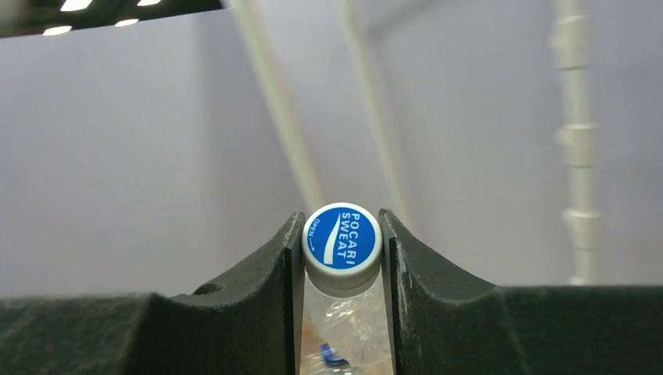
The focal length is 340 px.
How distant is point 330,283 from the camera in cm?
12.4

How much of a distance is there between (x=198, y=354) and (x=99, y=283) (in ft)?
2.765

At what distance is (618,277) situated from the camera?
2.029 ft

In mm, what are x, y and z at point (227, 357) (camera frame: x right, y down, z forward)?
(-19, 29, 59)

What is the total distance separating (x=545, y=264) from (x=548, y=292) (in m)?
0.762

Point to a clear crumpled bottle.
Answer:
(344, 312)

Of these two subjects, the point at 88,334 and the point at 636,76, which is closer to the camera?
the point at 88,334

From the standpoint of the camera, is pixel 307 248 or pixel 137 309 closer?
pixel 137 309

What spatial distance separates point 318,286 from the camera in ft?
0.420

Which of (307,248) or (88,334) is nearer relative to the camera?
(88,334)

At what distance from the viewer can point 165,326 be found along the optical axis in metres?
0.042

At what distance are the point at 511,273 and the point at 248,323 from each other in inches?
29.46

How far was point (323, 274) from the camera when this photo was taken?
122 millimetres

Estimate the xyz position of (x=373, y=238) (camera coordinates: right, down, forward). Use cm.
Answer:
(1.3, 1.8, 12.7)

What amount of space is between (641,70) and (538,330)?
27.13 inches

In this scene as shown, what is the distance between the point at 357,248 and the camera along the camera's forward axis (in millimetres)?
125

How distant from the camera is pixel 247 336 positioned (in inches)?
2.66

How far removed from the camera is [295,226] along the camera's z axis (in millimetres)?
133
